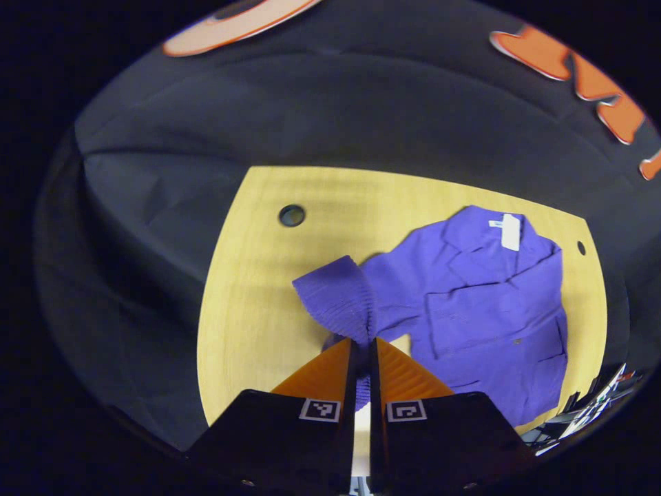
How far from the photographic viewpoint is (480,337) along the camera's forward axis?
0.296 metres

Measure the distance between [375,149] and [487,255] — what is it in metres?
0.326

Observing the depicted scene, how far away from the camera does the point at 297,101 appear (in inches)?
9.81

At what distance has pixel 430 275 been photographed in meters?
0.361

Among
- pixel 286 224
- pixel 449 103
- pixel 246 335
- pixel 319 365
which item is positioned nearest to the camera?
pixel 319 365

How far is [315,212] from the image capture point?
17.39 inches

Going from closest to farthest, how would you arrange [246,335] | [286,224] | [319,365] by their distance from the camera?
[319,365], [246,335], [286,224]

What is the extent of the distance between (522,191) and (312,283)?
1.891 ft

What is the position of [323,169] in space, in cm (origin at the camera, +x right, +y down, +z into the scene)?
(-2.1, -20.4, 48.0)

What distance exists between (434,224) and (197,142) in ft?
1.686

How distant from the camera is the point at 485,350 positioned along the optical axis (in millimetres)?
283

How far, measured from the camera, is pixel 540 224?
0.388 m

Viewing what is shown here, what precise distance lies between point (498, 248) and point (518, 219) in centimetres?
13.7

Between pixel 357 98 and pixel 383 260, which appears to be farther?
pixel 383 260

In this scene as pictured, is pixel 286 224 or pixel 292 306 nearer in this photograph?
pixel 292 306

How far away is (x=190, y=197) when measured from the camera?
50.4cm

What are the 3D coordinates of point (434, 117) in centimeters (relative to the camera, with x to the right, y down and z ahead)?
(14.3, -22.2, 24.4)

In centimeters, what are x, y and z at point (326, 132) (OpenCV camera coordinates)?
(-1.3, -21.9, 32.4)

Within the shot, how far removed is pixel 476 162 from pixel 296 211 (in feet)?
1.252

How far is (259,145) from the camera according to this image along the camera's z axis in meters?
0.365

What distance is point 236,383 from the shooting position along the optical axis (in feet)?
1.013

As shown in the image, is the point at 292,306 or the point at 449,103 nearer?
the point at 449,103

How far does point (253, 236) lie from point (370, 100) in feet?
1.143
